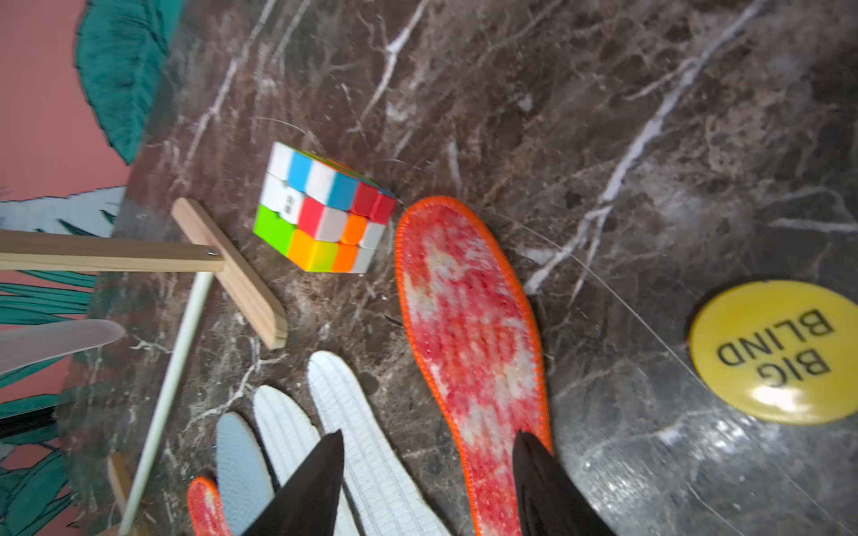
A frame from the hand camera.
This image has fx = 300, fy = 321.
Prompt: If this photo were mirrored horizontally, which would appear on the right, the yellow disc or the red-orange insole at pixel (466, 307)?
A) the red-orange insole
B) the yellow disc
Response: A

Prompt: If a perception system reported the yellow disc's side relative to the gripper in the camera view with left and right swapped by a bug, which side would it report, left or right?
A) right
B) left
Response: B

